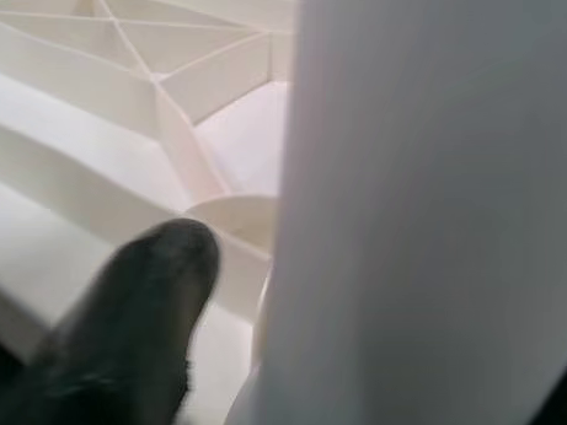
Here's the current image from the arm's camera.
Question: Along the viewing direction, how far away is the spot at 84,220? No need to be exact.
Answer: 163 millimetres

Question: Compute the depth of the spot at 129,311 in camera coordinates. No need to be exact.
Answer: 65 millimetres

Question: Tell me the distance from the camera to the spot at 74,315. No need to be exact.
Answer: 65 millimetres

Question: From the spot at 525,420, how far is the spot at 129,311? No need to be exact.
Answer: 52 millimetres

Question: How far away from the viewer does the spot at 332,399 sit? No need to be exact.
Answer: 61 millimetres

Question: Does the spot at 155,324 sit beyond the 100 millimetres mark from the camera? Return a boolean.
Answer: false

Question: Distance of the spot at 84,220 relative to the spot at 74,315? No need to be exact.
Answer: 106 millimetres

